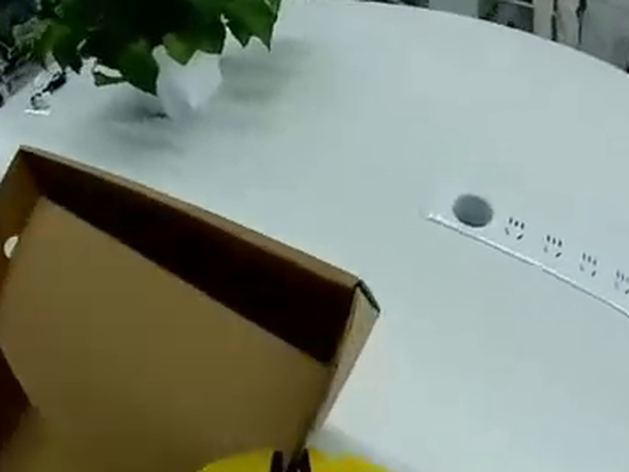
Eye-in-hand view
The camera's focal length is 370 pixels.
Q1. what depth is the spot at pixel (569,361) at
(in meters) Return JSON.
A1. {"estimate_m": 0.234}

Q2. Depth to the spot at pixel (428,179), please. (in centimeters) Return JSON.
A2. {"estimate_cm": 37.0}

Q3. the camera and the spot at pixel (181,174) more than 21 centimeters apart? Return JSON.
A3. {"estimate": true}

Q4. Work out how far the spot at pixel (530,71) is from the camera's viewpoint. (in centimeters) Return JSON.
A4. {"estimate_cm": 49.9}

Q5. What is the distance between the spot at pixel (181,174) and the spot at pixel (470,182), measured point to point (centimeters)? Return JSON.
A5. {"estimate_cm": 33.5}

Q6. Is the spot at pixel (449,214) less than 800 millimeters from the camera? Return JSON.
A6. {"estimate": true}

